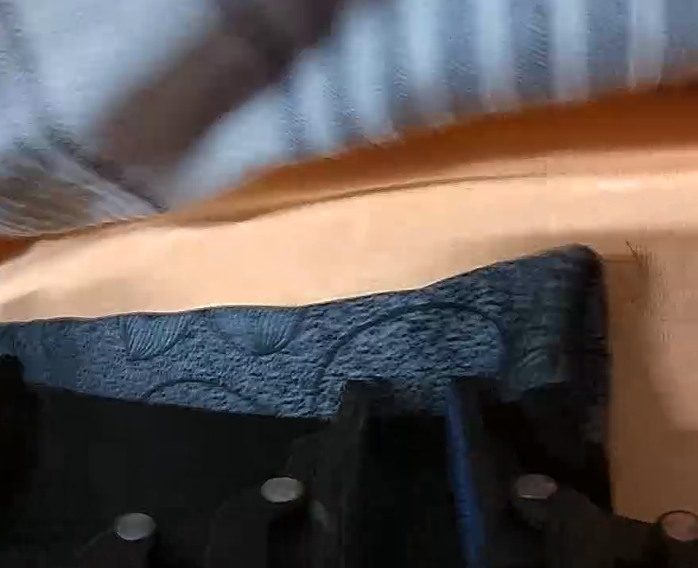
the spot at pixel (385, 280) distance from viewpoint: 13.5cm
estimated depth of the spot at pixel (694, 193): 10.7cm
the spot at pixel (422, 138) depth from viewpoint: 13.6cm
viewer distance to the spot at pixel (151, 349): 15.4cm
